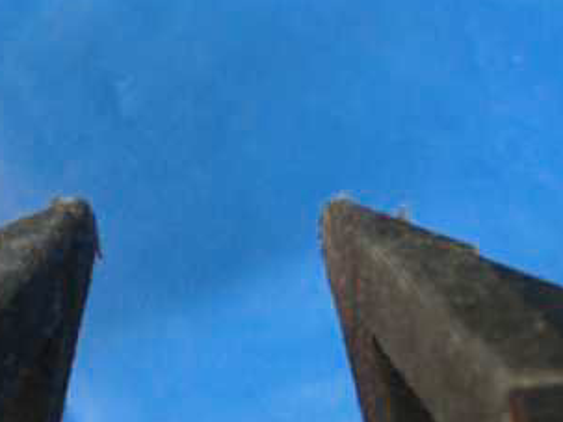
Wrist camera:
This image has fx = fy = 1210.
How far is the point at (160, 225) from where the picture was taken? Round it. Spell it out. Twenty-six centimetres.
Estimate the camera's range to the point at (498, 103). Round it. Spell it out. Twenty-eight centimetres.
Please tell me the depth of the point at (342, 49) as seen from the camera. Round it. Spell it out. Twenty-seven centimetres.
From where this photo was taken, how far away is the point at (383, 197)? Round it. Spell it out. Twenty-seven centimetres.
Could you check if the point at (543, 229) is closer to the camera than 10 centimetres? No.
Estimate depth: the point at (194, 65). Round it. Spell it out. Twenty-seven centimetres.
